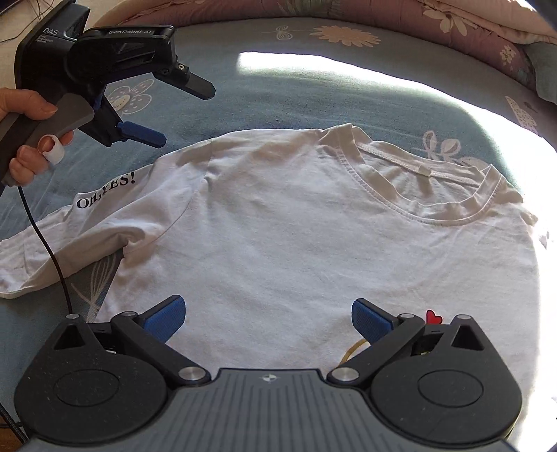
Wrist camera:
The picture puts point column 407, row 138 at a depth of 24.9 cm.
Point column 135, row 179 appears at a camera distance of 26.3 cm.
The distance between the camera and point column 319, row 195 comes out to 22.7 cm.
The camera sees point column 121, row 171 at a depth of 27.9 cm.
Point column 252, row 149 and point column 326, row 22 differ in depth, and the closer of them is point column 252, row 149.
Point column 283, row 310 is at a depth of 18.4 cm.
